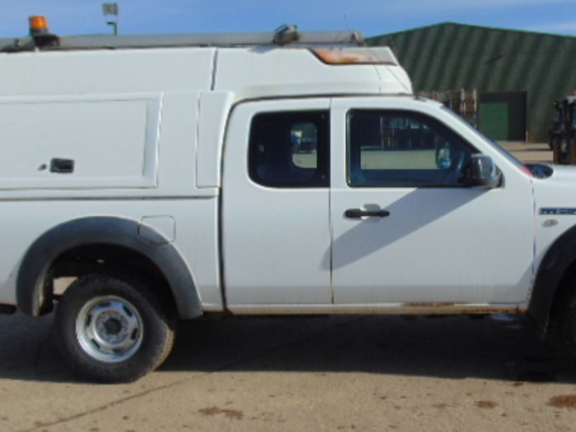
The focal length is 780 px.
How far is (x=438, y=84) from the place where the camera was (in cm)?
4451

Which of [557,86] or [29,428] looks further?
[557,86]

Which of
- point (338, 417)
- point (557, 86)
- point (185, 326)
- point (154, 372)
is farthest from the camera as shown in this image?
point (557, 86)

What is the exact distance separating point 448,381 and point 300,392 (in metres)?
0.99

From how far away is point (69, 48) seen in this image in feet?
18.2

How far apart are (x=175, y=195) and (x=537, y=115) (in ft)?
134

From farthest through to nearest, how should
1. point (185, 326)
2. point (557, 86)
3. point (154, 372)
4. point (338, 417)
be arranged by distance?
point (557, 86), point (185, 326), point (154, 372), point (338, 417)

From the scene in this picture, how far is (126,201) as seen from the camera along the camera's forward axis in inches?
198

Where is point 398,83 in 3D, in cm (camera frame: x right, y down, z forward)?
(72, -87, 505)

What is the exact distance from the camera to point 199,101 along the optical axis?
504 centimetres

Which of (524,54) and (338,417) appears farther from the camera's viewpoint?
(524,54)

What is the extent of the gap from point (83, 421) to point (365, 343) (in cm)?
228

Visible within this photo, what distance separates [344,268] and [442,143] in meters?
1.01

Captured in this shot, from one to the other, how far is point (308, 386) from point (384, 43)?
132 ft

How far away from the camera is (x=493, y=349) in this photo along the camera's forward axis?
5746 mm

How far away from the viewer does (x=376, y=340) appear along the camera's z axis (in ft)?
20.1

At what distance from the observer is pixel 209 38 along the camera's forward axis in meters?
5.45

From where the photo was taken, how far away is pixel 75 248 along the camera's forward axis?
16.9 ft

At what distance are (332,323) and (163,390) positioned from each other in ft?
6.47

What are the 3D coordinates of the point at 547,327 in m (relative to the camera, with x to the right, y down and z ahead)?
(1.75, 0.75, 5.12)

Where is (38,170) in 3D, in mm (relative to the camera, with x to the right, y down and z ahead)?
(-1614, -295, 5143)

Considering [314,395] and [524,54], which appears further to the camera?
[524,54]

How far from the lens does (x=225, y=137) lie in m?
4.99
